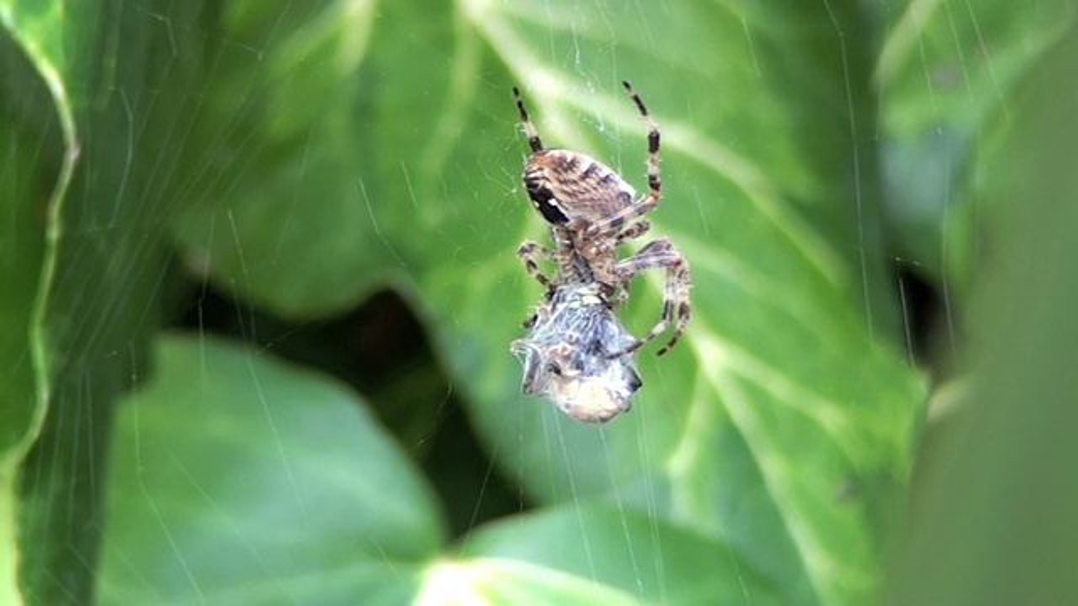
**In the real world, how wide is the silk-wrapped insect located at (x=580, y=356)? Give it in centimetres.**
Approximately 1.0 centimetres.

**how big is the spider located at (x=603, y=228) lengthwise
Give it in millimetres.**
Probably 24 millimetres.

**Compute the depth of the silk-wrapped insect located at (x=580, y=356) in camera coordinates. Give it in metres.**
It's about 0.118 metres away.

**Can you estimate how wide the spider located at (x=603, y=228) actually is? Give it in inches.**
0.5 inches wide.

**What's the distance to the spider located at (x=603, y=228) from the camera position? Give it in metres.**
0.118 metres.

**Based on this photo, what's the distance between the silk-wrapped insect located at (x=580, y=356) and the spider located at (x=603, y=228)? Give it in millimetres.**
They're about 11 millimetres apart.

